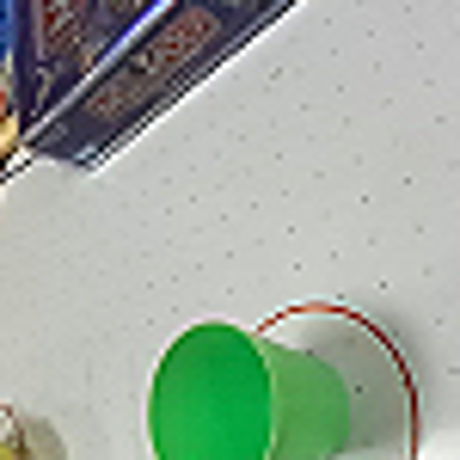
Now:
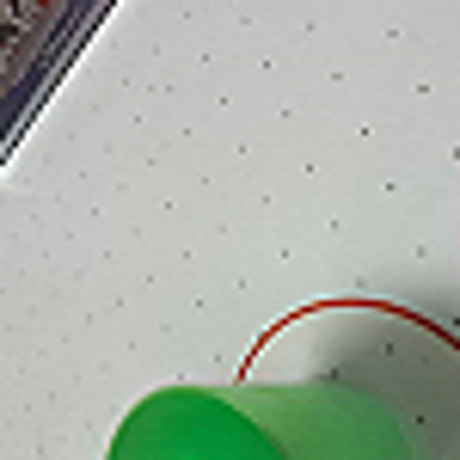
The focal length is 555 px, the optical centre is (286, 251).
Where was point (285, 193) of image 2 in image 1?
[306, 228]
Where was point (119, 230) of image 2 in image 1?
[185, 227]
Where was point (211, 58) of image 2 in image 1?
[276, 125]
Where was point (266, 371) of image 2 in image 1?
[267, 344]
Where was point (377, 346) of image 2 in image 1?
[342, 339]
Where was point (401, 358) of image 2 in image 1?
[355, 350]
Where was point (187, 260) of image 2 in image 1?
[229, 259]
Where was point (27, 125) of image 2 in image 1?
[132, 136]
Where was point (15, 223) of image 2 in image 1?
[105, 205]
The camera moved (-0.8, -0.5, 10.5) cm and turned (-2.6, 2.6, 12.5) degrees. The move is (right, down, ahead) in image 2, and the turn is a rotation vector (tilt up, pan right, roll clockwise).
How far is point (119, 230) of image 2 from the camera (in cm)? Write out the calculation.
In image 1: (185, 227)
Lens distortion: small
With the camera's turn undone = (185, 227) rotated by (2.6, -2.6, -12.5) degrees = (153, 227)
Shift in x = 153 - 119 = 34 px
Pixels from centre = 153 - 286 = -133 px
Depth = (focal length * move right - pixels from centre * move ahead) / shift = (555 * (-0.8) - (-133) * 10.5) / 34 = (-444 - (-1396.5)) / 34 = 952.5 / 34 = 28.0 cm
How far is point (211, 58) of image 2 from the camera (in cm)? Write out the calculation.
In image 1: (276, 125)
Lens distortion: small
With the camera's turn undone = (276, 125) rotated by (2.6, -2.6, -12.5) degrees = (220, 106)
Shift in y = 106 - 58 = 48 px
Pixels from centre = 106 - 251 = -145 px
Depth = (focal length * move down - pixels from centre * move ahead) / shift = (555 * (-0.5) - (-145) * 10.5) / 48 = (-277.5 - (-1522.5)) / 48 = 1245 / 48 = 25.9 cm
